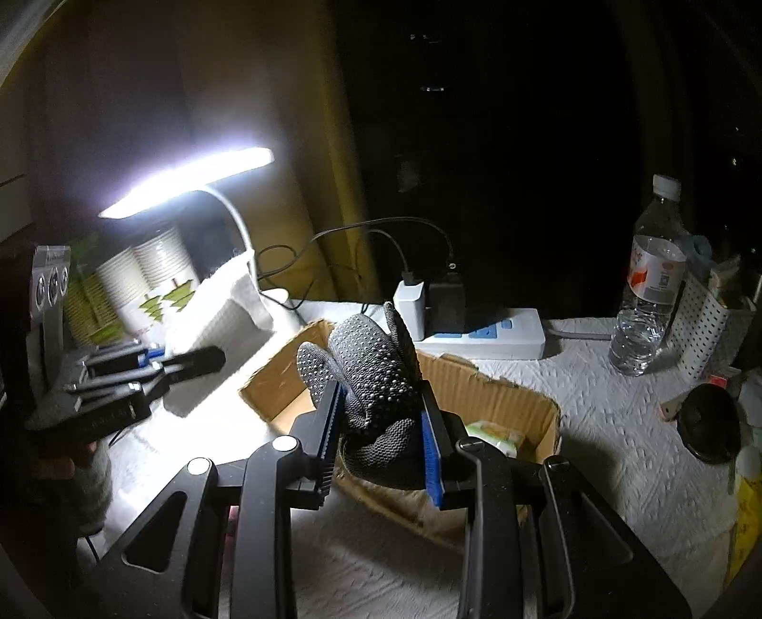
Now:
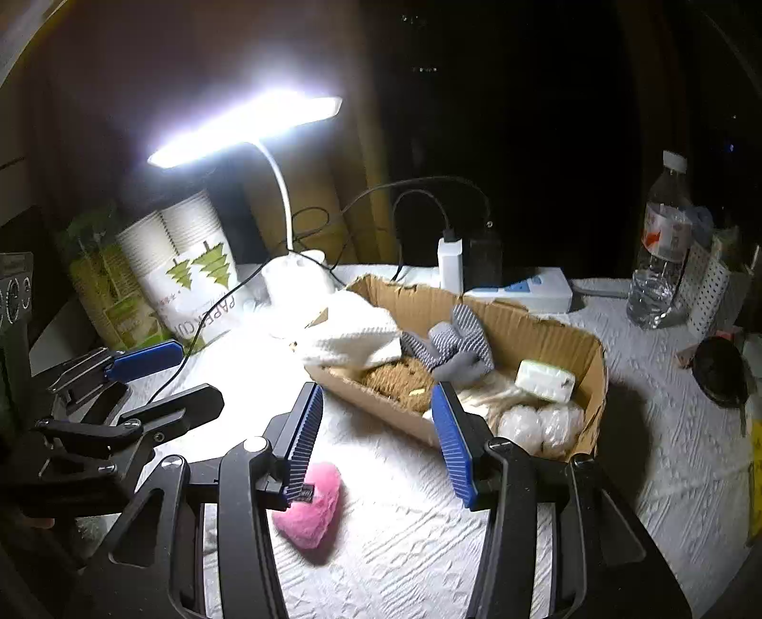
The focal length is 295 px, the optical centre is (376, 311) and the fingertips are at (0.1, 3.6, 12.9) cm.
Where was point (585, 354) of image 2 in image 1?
[542, 418]
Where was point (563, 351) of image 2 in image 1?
[516, 413]
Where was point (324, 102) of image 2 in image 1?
[261, 152]
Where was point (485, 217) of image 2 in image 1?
[447, 259]
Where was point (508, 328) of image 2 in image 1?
[457, 386]
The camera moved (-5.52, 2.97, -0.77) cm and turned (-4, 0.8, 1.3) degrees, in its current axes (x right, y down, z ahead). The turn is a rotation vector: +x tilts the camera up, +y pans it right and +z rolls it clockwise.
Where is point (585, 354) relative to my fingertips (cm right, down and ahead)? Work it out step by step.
In image 1: (542, 418)
Lens distortion: too large to triangulate
Depth ≈ 21.1 cm
Right of the camera ≈ 18.5 cm
Down from the camera ≈ 3.9 cm
From the fingertips = (right, down, depth) − fingertips = (18.5, 3.9, 21.1) − (0.1, 3.6, 12.9) = (18.4, 0.3, 8.2) cm
Would closing now pinch that exact spot? no
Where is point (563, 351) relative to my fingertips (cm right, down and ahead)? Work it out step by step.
In image 1: (516, 413)
Lens distortion: too large to triangulate
Depth ≈ 22.6 cm
Right of the camera ≈ 16.9 cm
Down from the camera ≈ 3.6 cm
From the fingertips = (right, down, depth) − fingertips = (16.9, 3.6, 22.6) − (0.1, 3.6, 12.9) = (16.8, 0.0, 9.7) cm
Would closing now pinch that exact spot? no
